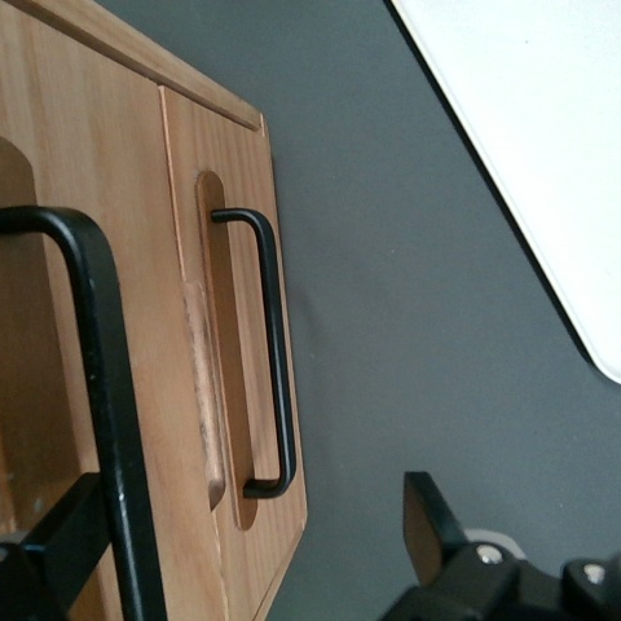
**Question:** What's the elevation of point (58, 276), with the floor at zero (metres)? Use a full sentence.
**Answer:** Measured up from the floor, point (58, 276) is at 0.264 m.

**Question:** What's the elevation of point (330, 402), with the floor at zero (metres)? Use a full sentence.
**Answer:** Relative to the floor, the height of point (330, 402) is 0.000 m.

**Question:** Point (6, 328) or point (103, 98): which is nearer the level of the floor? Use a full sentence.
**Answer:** The one that's lower is point (103, 98).

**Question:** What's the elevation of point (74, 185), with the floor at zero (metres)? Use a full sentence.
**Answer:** Measured up from the floor, point (74, 185) is at 0.245 m.

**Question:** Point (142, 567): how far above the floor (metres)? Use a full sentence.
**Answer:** Point (142, 567) is 0.293 m above the floor.

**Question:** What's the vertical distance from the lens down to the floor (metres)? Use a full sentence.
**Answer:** The camera is 0.396 m above the floor.

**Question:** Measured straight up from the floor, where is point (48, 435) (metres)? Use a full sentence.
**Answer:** Measured up from the floor, point (48, 435) is at 0.281 m.

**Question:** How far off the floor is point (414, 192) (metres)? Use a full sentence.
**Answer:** Measured up from the floor, point (414, 192) is at 0.000 m.

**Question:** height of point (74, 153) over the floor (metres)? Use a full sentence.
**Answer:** Point (74, 153) is 0.242 m above the floor.

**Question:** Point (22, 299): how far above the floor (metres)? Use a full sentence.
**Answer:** Point (22, 299) is 0.280 m above the floor.

